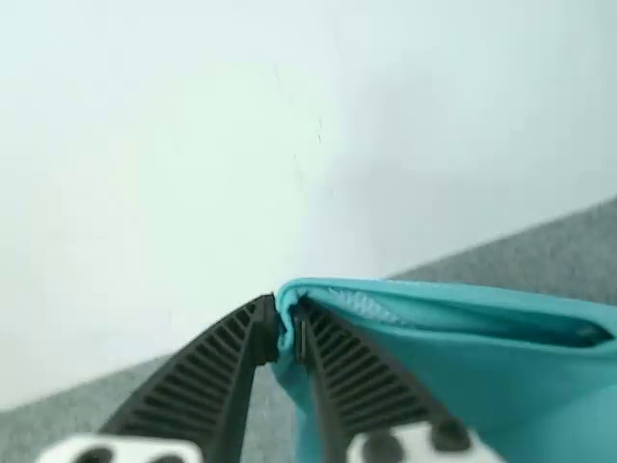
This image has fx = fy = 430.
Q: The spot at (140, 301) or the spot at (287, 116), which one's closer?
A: The spot at (287, 116)
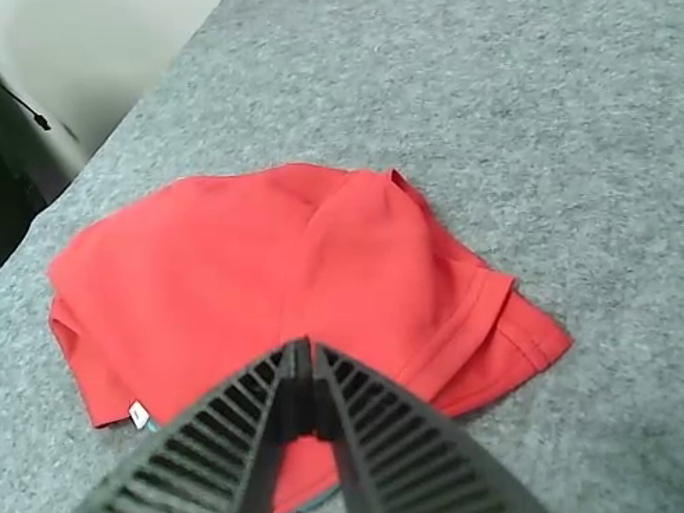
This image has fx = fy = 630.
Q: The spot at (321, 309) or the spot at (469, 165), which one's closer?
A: The spot at (321, 309)
